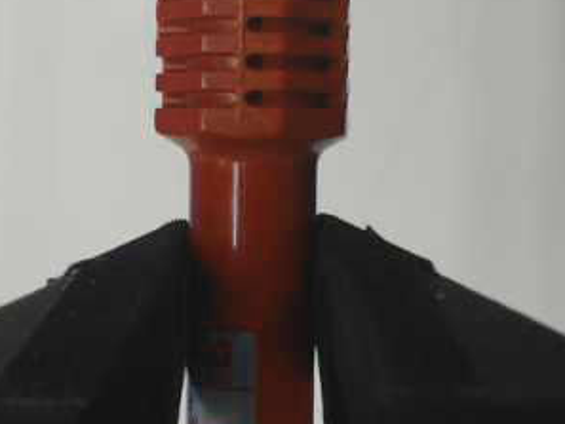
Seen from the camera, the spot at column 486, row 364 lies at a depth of 95 mm.
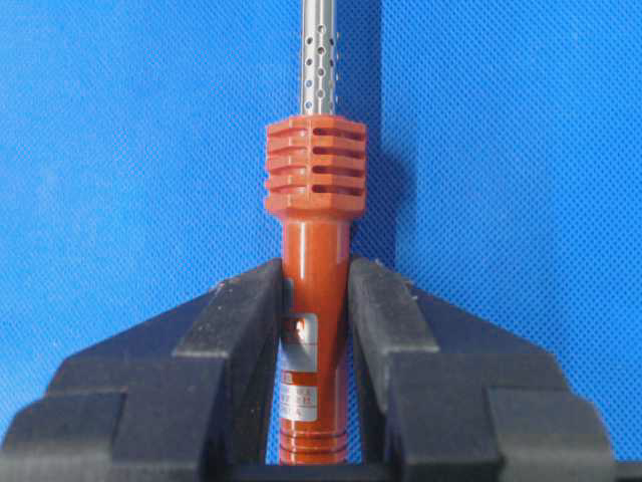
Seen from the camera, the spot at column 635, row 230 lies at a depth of 155 mm.
